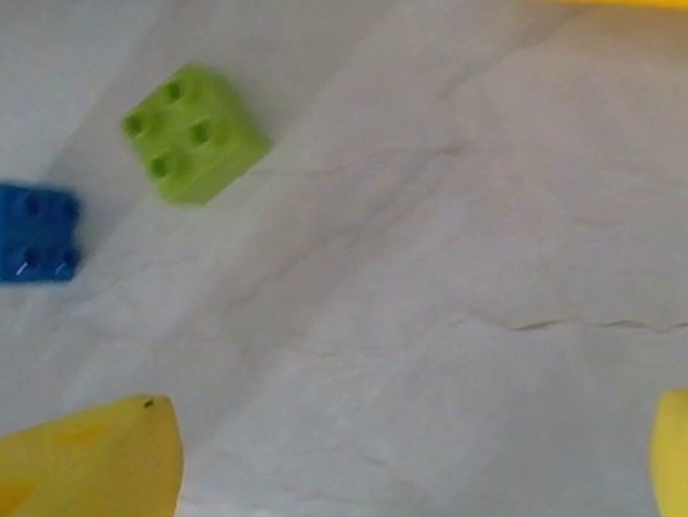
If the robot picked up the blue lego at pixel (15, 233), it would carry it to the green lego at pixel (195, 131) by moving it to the right in the frame.
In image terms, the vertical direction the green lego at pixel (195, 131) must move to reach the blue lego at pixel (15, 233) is down.
